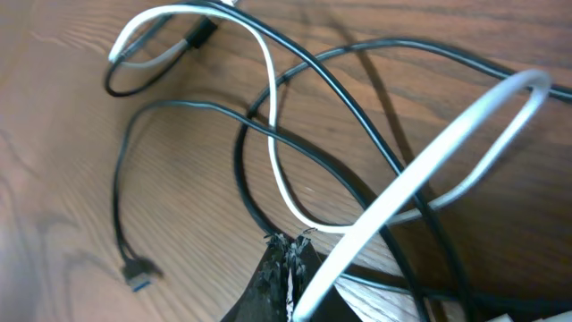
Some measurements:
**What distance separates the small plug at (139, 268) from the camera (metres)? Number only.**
0.221

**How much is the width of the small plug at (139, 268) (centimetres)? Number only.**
2.4

